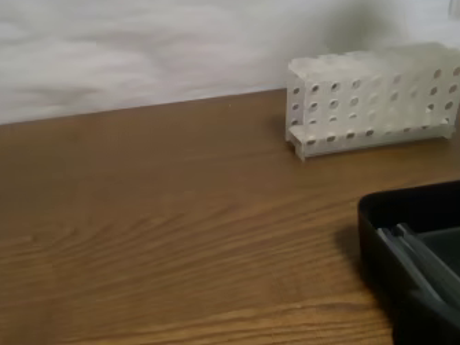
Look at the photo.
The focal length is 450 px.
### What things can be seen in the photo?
A rack with holes, an open container, a tabletop and a wall

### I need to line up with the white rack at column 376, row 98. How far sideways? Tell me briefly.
Looks like 200 millimeters right.

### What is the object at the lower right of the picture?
It is an open black container with some long, thin, clear-looking items in it.

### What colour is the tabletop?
Brown

